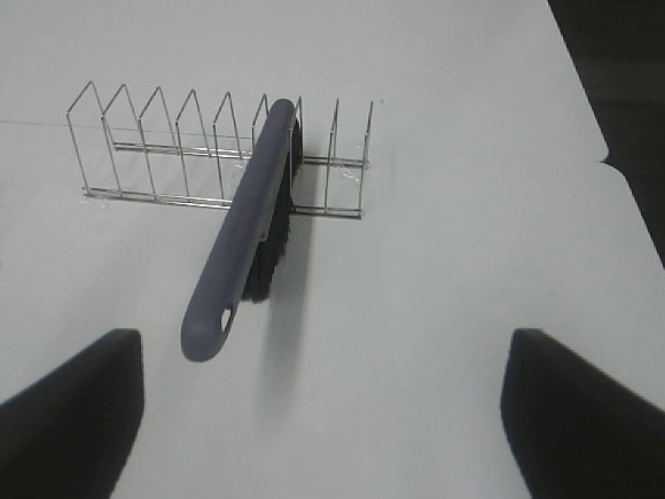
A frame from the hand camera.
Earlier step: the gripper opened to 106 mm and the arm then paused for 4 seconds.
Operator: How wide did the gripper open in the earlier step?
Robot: The gripper opened to 106 mm.
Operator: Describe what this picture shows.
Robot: A long dark grey object with a rounded handle and a black part underneath, resembling a brush, rests at a wire rack on a white surface, with two blurry dark gripper fingers in the lower corners.
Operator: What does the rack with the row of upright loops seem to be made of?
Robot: It seems to be made of thin metal wire.
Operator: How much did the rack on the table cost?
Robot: The photo doesn't show what the rack cost, so I can't tell.
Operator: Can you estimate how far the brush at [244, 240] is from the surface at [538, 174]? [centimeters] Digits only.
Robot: 39
